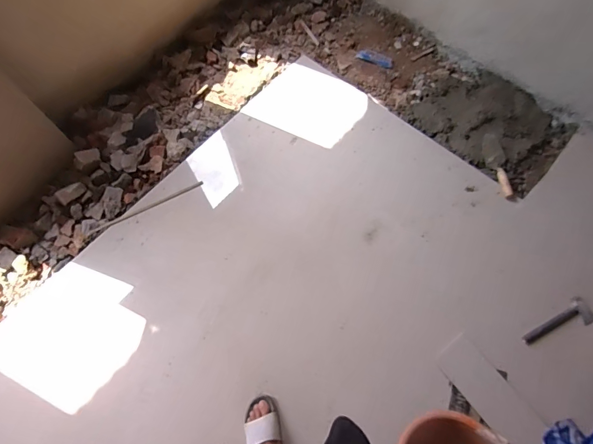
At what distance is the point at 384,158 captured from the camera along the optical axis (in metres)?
1.468

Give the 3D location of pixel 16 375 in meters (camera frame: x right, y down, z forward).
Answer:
(-0.972, 0.533, 1.212)

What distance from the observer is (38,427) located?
1.156 meters

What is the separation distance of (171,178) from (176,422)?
2.922 feet

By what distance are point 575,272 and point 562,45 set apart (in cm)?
96.7

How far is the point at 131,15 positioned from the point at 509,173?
1.729m

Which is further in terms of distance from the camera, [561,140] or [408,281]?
[561,140]

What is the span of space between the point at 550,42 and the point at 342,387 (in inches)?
66.28

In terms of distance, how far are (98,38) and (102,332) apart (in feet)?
3.808

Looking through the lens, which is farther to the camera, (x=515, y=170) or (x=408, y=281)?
(x=515, y=170)

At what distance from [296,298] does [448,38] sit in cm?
147.7

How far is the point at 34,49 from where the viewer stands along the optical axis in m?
1.279

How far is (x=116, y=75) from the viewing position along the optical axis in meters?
1.572

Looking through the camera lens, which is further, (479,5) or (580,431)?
(479,5)

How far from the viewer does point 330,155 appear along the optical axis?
1.483 meters

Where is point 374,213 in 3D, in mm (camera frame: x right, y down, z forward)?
(311, -34, 1390)

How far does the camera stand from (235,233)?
4.485ft

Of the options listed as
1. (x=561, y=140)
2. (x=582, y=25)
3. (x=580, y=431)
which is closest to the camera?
(x=580, y=431)

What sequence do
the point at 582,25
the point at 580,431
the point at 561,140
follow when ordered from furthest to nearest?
the point at 561,140 > the point at 582,25 > the point at 580,431

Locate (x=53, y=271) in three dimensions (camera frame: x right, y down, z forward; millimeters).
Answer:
(-945, 192, 1362)

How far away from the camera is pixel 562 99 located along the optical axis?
5.201 feet

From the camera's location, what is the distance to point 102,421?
3.753 ft

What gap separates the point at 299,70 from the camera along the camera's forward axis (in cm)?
167.4
